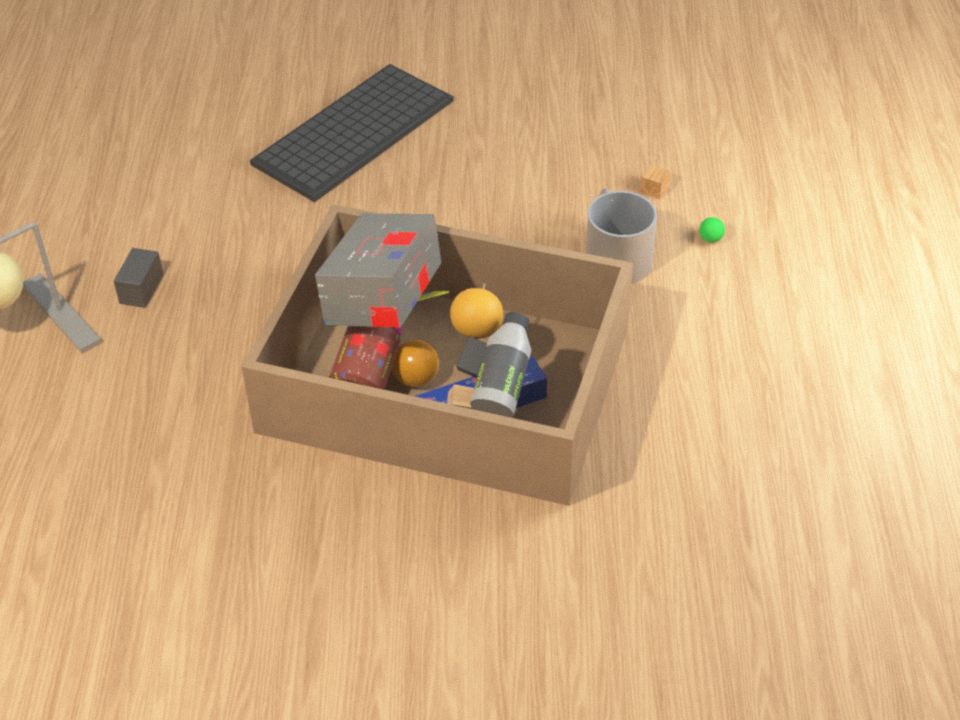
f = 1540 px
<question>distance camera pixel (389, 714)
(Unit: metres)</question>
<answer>1.62 meters</answer>
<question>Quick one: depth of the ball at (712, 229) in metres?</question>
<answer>2.09 meters</answer>
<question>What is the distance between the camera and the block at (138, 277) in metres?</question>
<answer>2.02 meters</answer>
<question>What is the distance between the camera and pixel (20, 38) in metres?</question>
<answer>2.47 meters</answer>
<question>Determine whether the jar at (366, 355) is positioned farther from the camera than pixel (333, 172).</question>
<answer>no</answer>
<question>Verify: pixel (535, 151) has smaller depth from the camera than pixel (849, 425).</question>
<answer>no</answer>
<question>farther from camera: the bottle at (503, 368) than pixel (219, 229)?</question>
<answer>no</answer>
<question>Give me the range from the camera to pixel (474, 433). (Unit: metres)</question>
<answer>1.77 meters</answer>
